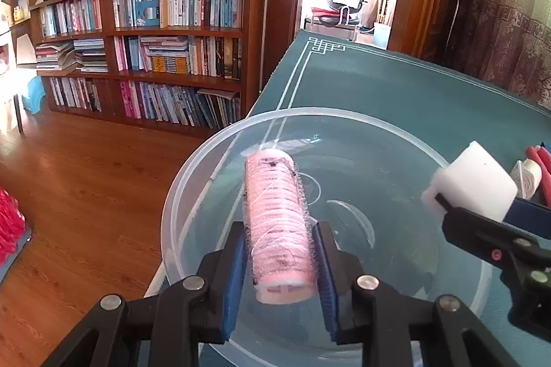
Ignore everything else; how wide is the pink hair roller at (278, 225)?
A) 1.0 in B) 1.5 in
A
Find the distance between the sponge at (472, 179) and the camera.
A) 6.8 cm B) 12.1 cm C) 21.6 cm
B
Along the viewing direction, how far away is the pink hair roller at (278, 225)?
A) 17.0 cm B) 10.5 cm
B
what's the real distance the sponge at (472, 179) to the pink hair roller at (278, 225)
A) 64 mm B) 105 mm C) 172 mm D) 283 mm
B
